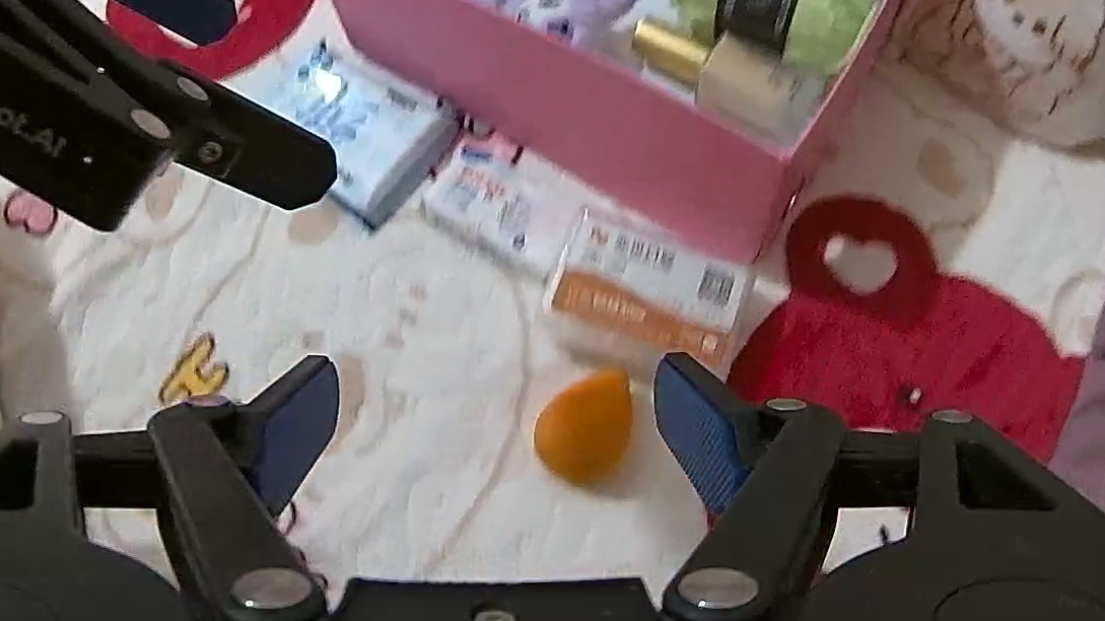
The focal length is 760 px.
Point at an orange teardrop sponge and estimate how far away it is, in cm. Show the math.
Pixel: (583, 428)
Edges: (539, 458), (631, 407)
Size in the image = √((631 − 539)² + (458 − 407)²) = 105 px
Actual size ≈ 4.5 cm
Distance from the camera = focal length × actual size ÷ size in the image = 760 × 4.5 ÷ 105 = 32.6 cm
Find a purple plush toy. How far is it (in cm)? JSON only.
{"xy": [566, 11], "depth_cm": 41.9}
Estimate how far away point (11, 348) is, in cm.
37.3
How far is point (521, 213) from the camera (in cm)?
38.1
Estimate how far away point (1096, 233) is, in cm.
32.7
